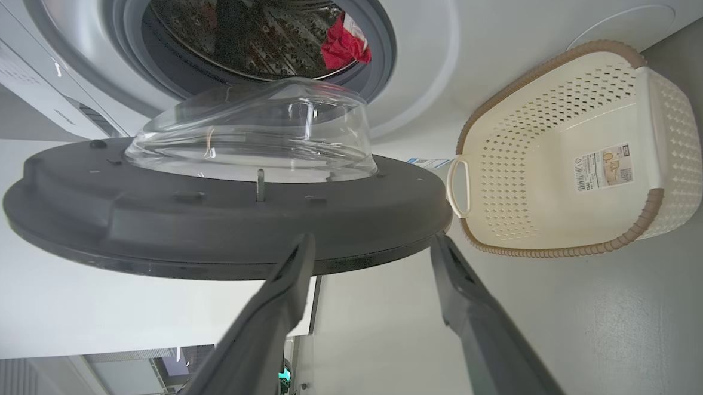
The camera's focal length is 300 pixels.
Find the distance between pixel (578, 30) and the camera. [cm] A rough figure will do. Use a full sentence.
The distance between the lens and pixel (578, 30) is 28 centimetres.
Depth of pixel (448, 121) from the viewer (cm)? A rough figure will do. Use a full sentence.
Pixel (448, 121) appears at a camera distance of 51 centimetres.
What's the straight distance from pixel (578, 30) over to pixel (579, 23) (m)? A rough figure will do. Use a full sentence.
Between pixel (578, 30) and pixel (579, 23), the distance is 0.01 metres.
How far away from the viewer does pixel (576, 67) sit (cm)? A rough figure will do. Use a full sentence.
The estimated depth of pixel (576, 67) from the camera is 33 centimetres.
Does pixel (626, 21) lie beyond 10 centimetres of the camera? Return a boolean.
true
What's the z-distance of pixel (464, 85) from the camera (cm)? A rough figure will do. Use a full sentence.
From the lens, pixel (464, 85) is about 40 centimetres away.
